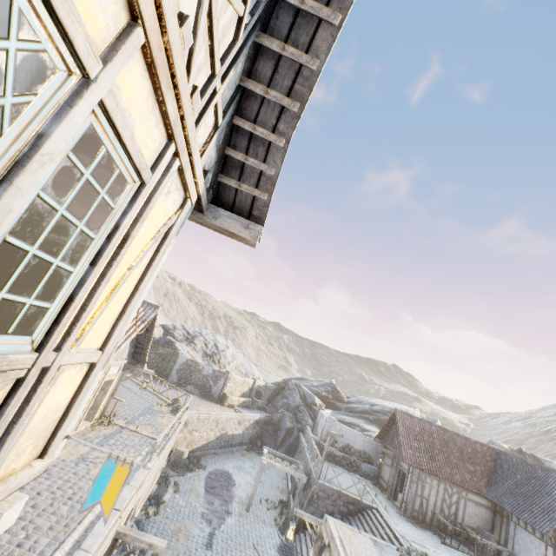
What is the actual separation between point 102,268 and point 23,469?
1699 millimetres

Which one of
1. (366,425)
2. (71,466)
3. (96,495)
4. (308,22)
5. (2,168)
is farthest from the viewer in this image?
(366,425)

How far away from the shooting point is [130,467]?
105 inches

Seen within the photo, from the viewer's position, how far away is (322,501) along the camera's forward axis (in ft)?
57.5

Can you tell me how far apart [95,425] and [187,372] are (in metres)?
16.9

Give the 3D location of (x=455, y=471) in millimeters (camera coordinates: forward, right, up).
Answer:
(18828, 12032, -13091)

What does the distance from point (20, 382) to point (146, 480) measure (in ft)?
39.0

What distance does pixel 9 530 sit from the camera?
638 centimetres

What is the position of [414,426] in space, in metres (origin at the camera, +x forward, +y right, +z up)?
(21.19, 10.43, -11.29)

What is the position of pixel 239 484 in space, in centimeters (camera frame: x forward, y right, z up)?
(2083, -290, -1546)

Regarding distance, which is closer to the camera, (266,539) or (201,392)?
(266,539)

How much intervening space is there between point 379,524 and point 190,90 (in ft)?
71.3

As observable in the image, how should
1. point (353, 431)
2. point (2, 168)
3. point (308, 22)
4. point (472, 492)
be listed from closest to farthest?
point (2, 168) < point (308, 22) < point (472, 492) < point (353, 431)

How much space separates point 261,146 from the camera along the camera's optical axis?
11.3 ft

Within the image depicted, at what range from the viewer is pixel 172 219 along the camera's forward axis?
2941 mm

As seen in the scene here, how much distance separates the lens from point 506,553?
602 inches

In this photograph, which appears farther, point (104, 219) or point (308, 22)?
point (308, 22)

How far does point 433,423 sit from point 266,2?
26.7 m

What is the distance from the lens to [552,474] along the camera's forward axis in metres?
16.5

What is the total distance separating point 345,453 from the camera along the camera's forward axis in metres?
24.5

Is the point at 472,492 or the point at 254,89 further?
the point at 472,492

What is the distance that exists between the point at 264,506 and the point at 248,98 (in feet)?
78.4

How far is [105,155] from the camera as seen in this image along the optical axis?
1652mm
